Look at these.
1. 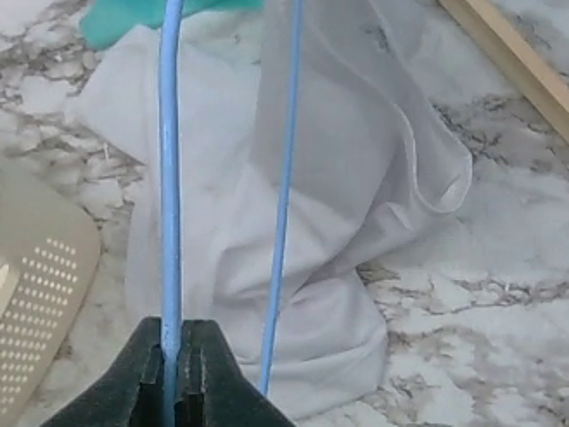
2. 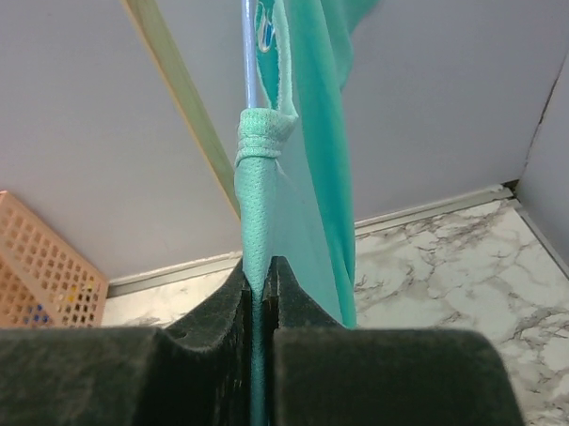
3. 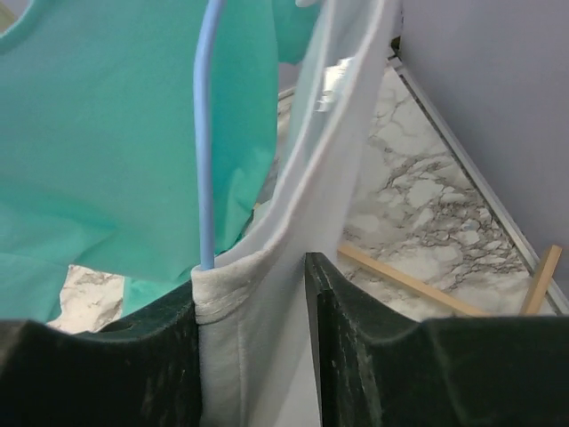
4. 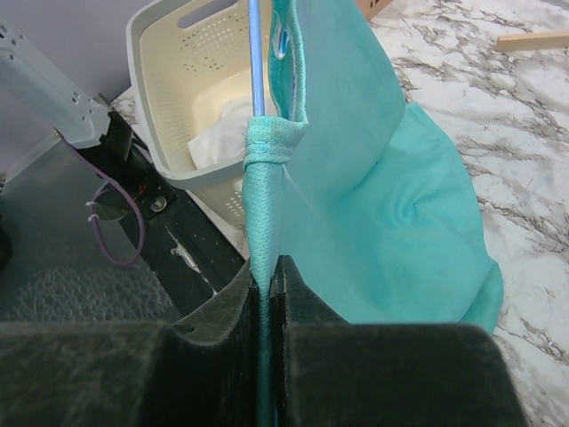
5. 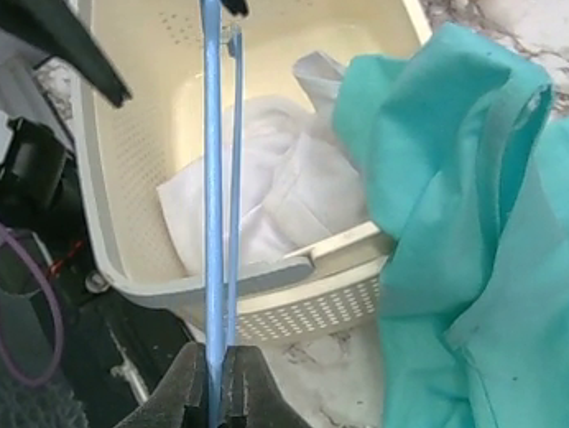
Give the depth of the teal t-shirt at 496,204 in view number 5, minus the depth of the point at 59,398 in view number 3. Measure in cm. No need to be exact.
32 cm
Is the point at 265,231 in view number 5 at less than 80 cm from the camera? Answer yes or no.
Yes
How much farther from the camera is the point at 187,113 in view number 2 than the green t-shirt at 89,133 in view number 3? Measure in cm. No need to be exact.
8 cm
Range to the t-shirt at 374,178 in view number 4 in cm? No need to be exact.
50 cm
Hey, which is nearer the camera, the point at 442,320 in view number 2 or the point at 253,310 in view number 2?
The point at 253,310 in view number 2
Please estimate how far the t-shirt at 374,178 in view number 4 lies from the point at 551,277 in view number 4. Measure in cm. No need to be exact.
26 cm
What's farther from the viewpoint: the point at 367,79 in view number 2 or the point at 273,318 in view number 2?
The point at 367,79 in view number 2
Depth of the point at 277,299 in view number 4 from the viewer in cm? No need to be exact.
10 cm
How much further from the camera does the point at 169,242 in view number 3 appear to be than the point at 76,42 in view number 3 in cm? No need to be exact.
24 cm
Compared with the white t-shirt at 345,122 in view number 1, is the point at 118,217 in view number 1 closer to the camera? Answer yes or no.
No
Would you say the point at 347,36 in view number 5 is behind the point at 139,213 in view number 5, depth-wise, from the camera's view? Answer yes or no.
Yes
